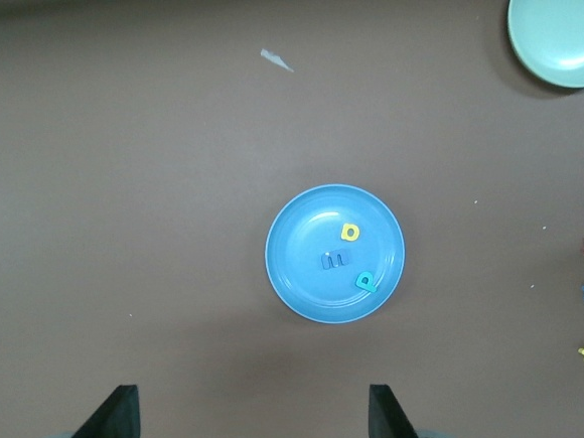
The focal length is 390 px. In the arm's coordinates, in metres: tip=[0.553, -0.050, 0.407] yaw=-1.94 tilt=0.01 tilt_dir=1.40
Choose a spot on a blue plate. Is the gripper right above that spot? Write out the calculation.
Blue plate: at (335, 242)
Going straight down, the gripper lands at: (275, 264)
Error right in the image ≈ 0.087 m
Error up in the image ≈ 0.029 m
Image right, in the arm's axes = (cos(yaw), sin(yaw)) = (cos(-1.94), sin(-1.94)) = (-0.361, -0.933)
Image up, in the arm's axes = (-sin(yaw), cos(yaw)) = (0.933, -0.361)
Move = error right · image right + error up · image up = 0.087 · (-0.361, -0.933) + 0.029 · (0.933, -0.361) = (-0.004, -0.092) m
Target = tip + move = (0.553, -0.050) + (-0.004, -0.092) = (0.549, -0.142) m
Length of the move = √((-0.004)² + (-0.092)²) = 0.092 m
Lined up (within 0.02 m)? 0.092 ≥ 0.02, so no
